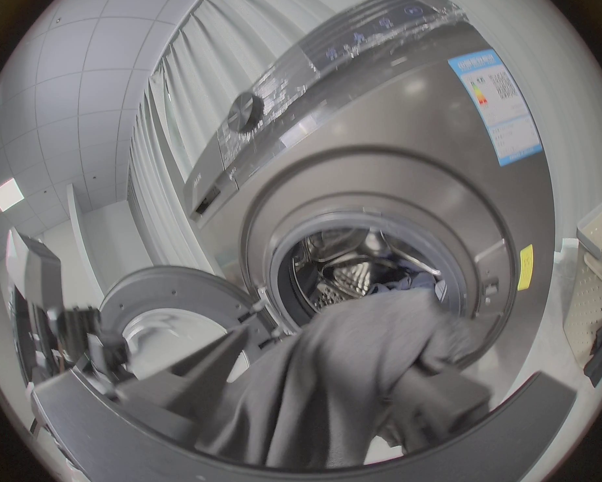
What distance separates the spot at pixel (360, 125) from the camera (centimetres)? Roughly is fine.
about 14 centimetres
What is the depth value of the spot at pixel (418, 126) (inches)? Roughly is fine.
about 5 inches
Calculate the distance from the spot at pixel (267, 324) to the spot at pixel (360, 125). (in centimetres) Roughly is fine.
about 38 centimetres
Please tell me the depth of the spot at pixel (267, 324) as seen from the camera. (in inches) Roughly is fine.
about 13 inches
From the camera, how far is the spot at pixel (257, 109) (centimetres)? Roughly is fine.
about 17 centimetres
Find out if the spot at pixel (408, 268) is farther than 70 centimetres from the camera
no
